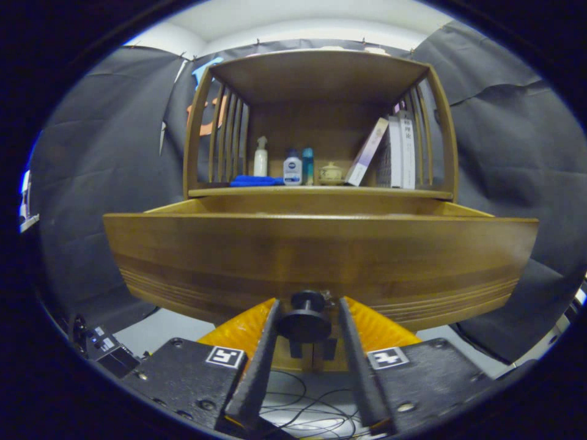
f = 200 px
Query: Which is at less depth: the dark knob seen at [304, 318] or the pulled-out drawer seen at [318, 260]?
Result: dark knob
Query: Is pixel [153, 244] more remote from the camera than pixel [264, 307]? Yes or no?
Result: yes
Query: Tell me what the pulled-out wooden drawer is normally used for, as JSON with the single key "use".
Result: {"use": "storing things"}
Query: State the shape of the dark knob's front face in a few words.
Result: Round
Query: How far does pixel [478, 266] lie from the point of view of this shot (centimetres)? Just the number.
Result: 13.6
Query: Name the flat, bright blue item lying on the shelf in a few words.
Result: A folded blue cloth
